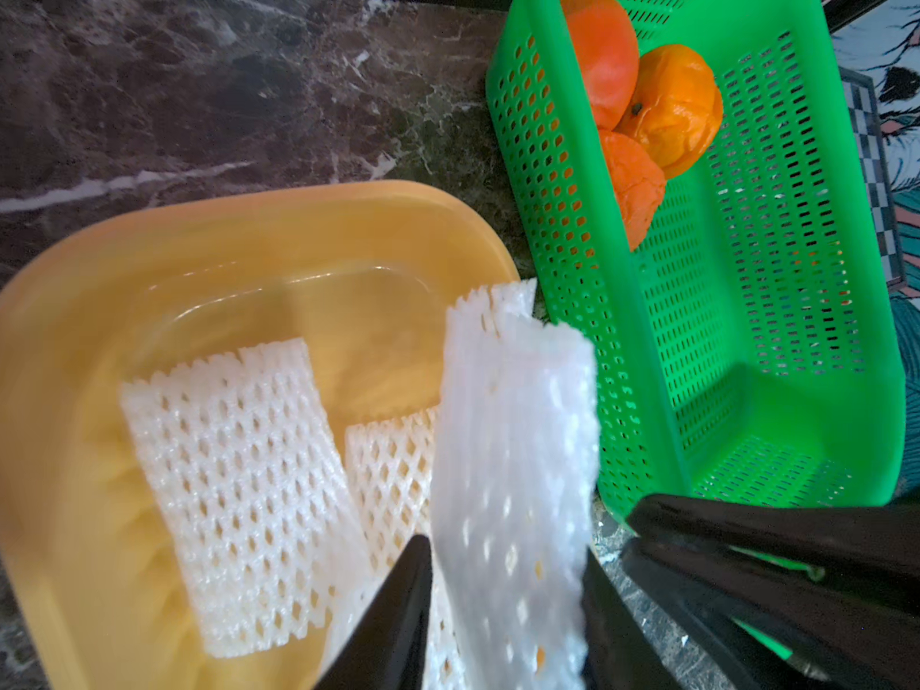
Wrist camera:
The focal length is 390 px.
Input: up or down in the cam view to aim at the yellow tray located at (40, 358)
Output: Up.
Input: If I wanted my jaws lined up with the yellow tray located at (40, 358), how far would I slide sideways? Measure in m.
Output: Left 0.122 m.
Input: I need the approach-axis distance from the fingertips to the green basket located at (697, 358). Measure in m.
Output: 0.216 m.
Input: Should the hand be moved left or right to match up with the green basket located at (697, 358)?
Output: Right.
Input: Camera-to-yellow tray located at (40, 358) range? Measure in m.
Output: 0.104 m.
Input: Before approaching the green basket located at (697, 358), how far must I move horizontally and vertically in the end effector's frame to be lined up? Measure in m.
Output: Right 0.170 m, then down 0.074 m.
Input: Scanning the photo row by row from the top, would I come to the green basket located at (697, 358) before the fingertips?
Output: Yes.
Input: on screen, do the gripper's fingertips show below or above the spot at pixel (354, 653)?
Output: Above.
